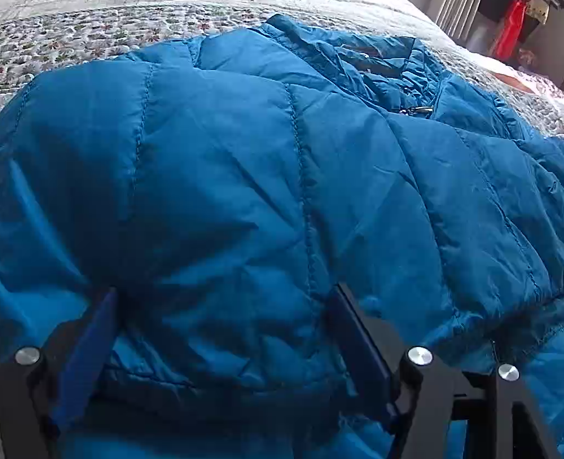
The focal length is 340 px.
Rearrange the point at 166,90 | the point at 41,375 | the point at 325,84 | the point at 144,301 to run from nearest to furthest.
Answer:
1. the point at 41,375
2. the point at 144,301
3. the point at 166,90
4. the point at 325,84

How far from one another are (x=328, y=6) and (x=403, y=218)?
0.409 meters

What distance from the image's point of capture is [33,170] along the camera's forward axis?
99 mm

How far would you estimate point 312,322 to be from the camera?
0.113 metres

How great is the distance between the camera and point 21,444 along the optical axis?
0.128ft

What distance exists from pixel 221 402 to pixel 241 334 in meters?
0.026

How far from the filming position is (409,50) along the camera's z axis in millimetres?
313

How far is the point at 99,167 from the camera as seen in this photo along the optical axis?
105mm

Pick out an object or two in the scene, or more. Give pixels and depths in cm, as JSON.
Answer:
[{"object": "bright blue quilted puffer jacket", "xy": [278, 185], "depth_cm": 12.5}]

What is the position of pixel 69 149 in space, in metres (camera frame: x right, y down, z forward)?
(-0.077, -0.029, 0.103)

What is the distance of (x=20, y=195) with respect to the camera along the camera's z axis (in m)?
0.095

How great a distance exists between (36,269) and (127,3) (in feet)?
1.241

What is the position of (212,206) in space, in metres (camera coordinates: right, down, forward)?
(-0.023, -0.008, 0.112)

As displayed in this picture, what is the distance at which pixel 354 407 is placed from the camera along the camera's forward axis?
115 millimetres

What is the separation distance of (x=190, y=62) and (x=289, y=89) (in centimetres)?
10.1

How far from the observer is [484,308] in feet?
0.430

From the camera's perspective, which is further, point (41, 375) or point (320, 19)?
point (320, 19)
